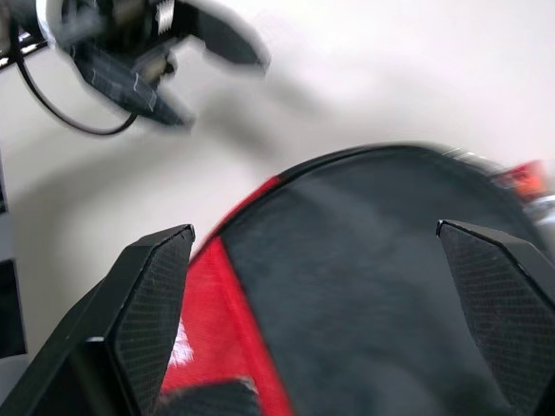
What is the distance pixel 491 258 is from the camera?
79 mm

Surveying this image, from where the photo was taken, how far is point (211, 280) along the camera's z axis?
0.213 metres

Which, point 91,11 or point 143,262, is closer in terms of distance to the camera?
point 143,262

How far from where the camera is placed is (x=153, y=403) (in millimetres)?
74

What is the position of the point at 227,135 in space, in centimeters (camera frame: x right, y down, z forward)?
(-4.3, -6.2, 31.7)

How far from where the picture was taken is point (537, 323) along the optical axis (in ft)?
0.214

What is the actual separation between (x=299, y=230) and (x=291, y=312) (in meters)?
0.050

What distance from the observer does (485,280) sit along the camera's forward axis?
0.081m

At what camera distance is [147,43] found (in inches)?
8.70

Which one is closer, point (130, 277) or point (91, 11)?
point (130, 277)

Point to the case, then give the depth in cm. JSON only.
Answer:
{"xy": [376, 281], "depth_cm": 20.1}

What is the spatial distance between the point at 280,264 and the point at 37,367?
169mm

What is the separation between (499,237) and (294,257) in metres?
0.148

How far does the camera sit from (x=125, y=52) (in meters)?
0.210

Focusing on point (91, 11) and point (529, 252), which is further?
point (91, 11)

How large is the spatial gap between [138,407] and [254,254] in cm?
16.3

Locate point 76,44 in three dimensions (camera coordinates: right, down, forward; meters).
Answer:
(-0.104, -0.084, 0.188)

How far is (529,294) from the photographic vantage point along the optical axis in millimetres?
67
